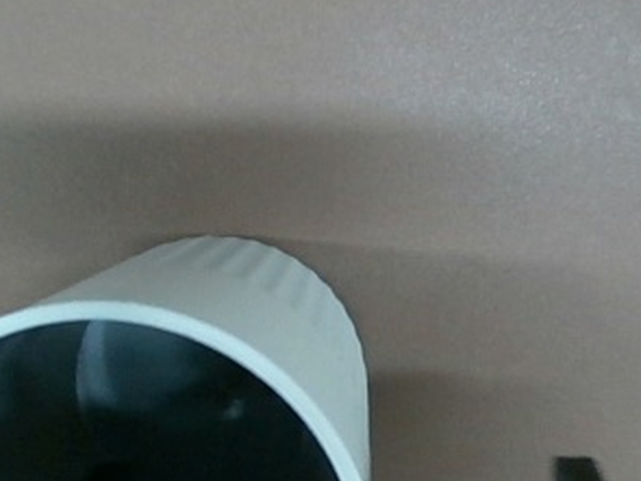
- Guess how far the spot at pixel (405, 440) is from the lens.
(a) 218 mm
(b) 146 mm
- a
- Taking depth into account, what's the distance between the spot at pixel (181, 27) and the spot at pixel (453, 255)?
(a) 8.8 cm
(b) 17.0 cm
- a
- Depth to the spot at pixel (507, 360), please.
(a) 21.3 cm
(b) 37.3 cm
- a
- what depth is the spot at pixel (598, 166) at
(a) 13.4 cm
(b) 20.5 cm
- b
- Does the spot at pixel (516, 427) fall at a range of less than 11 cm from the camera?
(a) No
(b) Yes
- a
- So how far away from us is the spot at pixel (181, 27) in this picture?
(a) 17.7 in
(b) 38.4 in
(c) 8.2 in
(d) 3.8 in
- c
